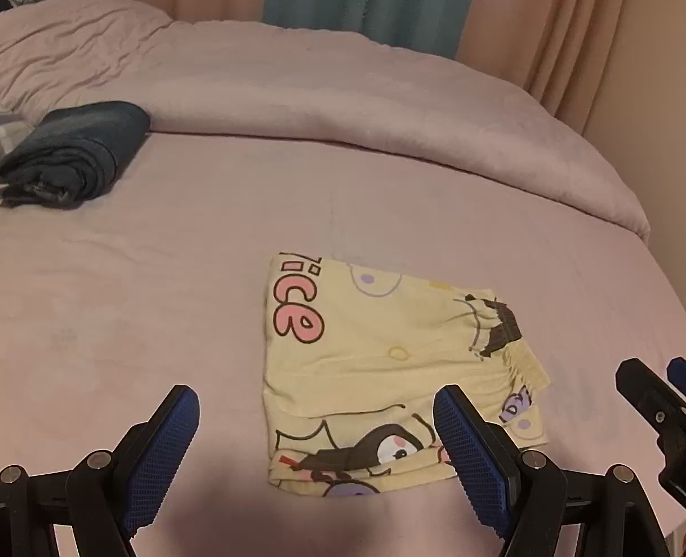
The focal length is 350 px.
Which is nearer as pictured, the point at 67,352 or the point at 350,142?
the point at 67,352

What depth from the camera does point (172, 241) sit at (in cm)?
34.6

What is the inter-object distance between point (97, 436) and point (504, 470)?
0.845 ft

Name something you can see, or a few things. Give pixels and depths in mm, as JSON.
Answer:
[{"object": "bed", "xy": [152, 292], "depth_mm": 293}, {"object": "folded pale-yellow cartoon-print pants", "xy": [377, 354], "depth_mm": 290}, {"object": "rolled dark navy garment", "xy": [76, 154], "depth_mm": 327}, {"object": "heaped pale-lilac duvet", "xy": [321, 101], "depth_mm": 532}]

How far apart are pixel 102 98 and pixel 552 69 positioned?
5.039 feet

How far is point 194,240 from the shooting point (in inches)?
13.81

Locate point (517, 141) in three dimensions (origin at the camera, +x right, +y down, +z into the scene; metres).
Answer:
(0.350, -0.274, 0.593)

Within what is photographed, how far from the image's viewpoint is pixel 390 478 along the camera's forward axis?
8.63 inches

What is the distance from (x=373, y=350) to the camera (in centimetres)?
29.2

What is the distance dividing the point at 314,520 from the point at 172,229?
1.071 ft

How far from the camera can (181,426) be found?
0.091 meters

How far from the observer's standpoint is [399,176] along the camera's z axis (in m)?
0.533

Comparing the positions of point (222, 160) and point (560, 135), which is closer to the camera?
point (222, 160)

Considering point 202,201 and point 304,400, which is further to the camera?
point 202,201

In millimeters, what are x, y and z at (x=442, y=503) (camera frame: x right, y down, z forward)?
(77, 163, 211)

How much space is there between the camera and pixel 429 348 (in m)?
0.305

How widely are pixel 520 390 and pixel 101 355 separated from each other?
0.374 meters

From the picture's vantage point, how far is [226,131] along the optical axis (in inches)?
20.86
